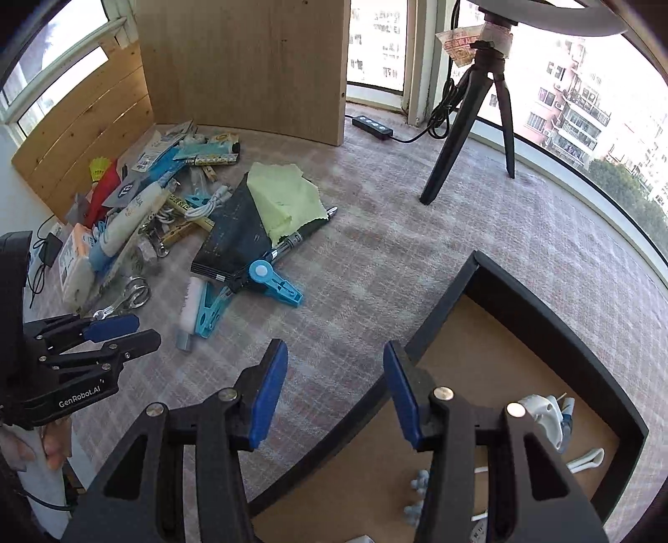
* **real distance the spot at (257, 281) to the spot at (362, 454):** 0.164m
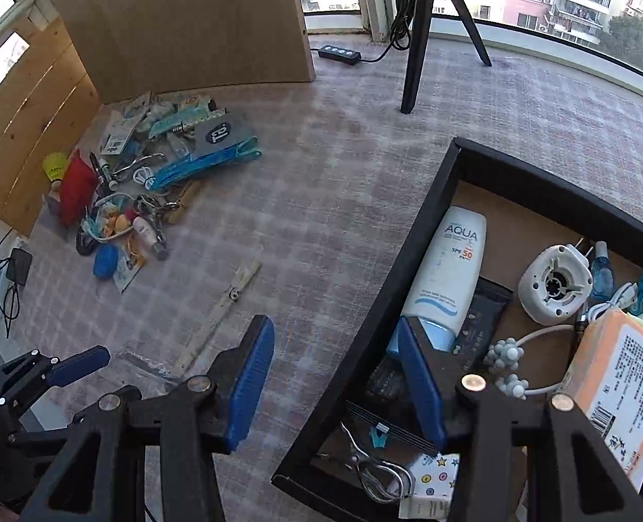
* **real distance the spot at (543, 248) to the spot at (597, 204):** 0.068m
